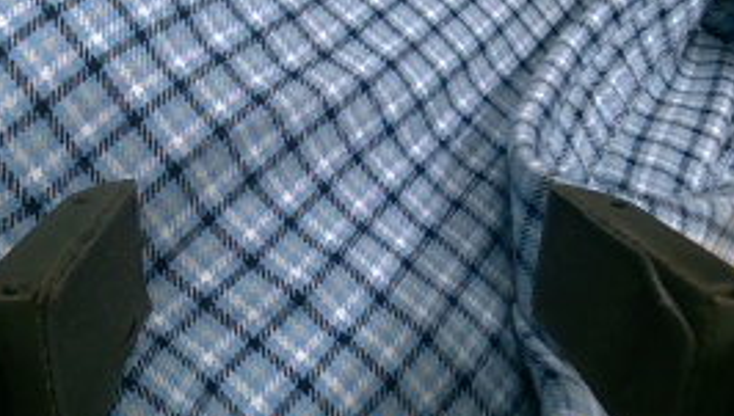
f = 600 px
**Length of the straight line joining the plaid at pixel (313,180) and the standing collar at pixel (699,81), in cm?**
13

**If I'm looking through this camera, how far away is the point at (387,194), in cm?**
13

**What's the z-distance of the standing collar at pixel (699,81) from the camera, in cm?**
19

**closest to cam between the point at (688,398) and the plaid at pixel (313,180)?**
point at (688,398)

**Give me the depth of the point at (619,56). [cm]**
17

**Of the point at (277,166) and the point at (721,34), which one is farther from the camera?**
point at (721,34)

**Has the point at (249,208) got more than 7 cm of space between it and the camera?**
Yes

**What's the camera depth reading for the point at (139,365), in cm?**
9

